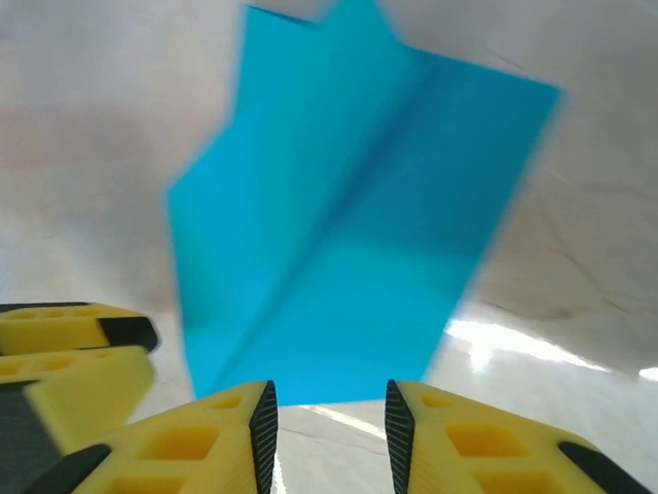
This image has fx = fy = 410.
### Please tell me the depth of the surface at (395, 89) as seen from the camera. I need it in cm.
10.6 centimetres

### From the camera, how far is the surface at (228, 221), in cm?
16.1 centimetres

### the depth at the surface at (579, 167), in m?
0.088 metres

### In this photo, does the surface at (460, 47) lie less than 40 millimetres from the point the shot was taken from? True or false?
false

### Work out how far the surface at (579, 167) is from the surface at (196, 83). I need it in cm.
12.7 centimetres

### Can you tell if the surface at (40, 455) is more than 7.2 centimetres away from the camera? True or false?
true

